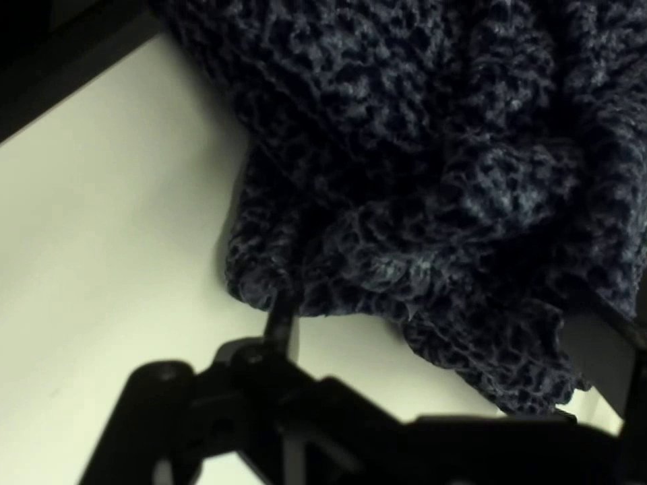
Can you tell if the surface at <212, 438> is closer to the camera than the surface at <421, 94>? yes
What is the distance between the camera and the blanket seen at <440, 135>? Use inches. around 9.2 inches
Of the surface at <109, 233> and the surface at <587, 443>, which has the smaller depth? the surface at <587, 443>
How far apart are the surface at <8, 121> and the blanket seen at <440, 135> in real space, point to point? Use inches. around 8.2 inches
